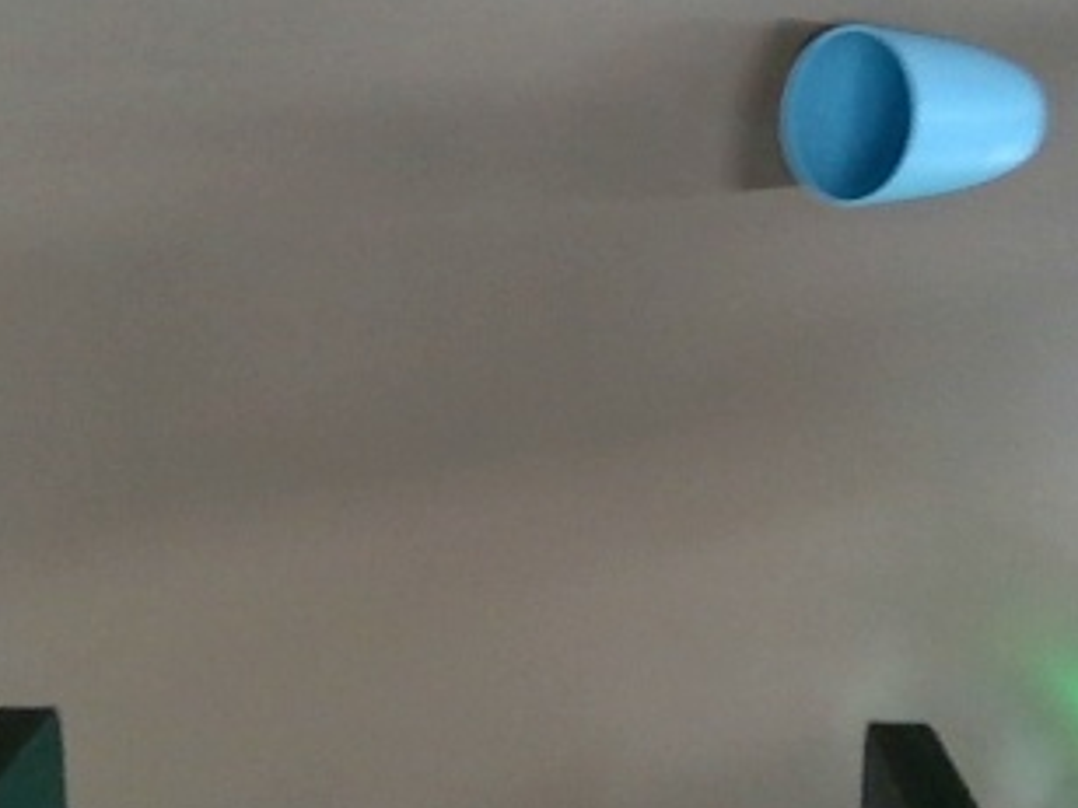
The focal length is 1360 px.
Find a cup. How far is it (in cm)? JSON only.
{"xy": [894, 113], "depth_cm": 61.6}
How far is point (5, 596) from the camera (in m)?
0.52
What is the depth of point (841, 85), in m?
0.60
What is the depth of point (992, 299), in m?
0.74
